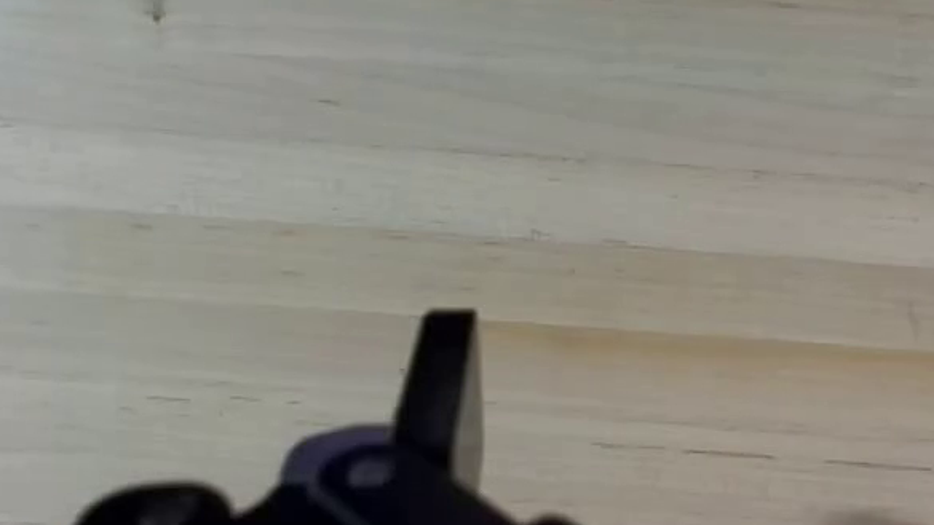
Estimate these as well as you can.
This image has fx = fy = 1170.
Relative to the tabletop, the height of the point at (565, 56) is 0 millimeters.
